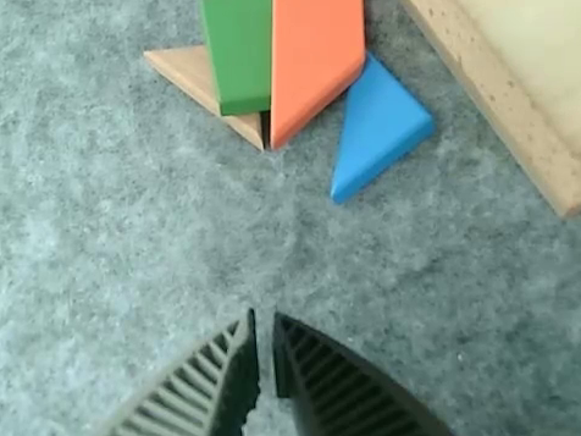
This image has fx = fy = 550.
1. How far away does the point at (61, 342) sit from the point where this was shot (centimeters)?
I'd say 15.4 cm.
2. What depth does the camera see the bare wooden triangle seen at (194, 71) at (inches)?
Roughly 6.1 in.
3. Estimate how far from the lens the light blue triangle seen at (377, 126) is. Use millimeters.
Close to 142 mm.
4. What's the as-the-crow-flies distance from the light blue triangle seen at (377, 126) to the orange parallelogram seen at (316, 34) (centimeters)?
approx 3.0 cm
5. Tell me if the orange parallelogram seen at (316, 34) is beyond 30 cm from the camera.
No.
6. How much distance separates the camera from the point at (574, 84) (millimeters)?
137 mm, roughly.
